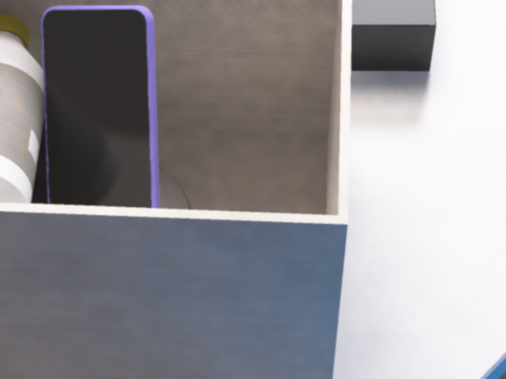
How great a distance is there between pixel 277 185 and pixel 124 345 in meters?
0.190

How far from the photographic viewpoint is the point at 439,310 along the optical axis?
4.249 ft

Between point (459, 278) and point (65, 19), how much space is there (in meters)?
0.307

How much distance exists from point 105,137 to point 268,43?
14.3 cm

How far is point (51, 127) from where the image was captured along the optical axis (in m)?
1.195

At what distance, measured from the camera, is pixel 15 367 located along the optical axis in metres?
1.228

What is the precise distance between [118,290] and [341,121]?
15.6 centimetres

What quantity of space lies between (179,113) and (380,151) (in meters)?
0.133

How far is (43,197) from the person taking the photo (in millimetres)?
1249

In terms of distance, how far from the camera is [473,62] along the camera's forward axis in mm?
1393

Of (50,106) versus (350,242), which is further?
(350,242)

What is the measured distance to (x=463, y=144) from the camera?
1.359 m

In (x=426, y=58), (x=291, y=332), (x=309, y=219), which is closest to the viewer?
(x=309, y=219)

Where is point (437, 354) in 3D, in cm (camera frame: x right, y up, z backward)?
(11.3, -10.1, -127.9)

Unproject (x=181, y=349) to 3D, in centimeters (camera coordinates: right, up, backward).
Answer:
(-4.1, -9.2, -120.0)

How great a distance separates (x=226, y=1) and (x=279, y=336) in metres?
0.206

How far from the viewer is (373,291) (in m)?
1.301

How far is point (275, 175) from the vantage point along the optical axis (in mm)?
1341

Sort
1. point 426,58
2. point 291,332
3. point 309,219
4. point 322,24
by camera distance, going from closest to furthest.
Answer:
1. point 309,219
2. point 291,332
3. point 322,24
4. point 426,58

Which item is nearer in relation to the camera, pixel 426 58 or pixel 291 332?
pixel 291 332

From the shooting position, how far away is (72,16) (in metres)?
1.181

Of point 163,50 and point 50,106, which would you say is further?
point 163,50

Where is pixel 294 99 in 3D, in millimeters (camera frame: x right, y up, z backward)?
(26, 57, -1326)
